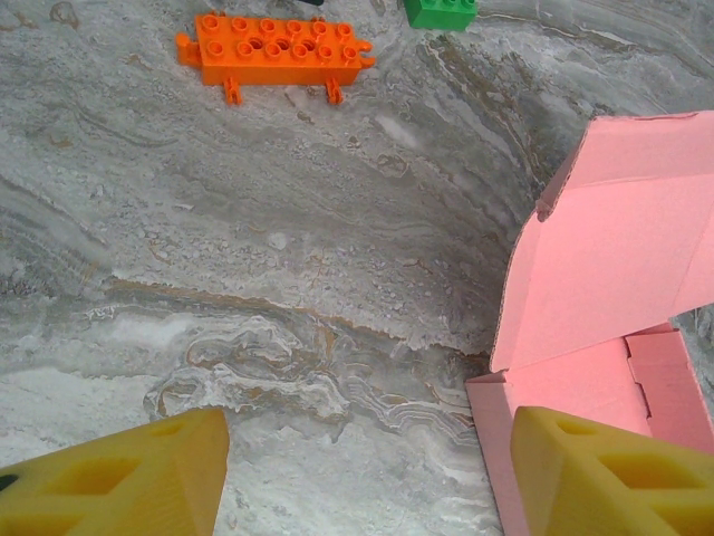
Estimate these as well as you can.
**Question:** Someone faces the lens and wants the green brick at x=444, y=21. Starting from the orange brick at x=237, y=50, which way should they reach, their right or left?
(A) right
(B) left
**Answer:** B

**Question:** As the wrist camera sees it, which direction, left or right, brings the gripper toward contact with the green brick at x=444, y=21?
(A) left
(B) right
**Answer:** B

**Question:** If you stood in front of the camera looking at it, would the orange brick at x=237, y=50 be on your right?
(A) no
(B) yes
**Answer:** B

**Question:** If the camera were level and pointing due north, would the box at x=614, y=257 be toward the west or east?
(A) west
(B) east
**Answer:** B

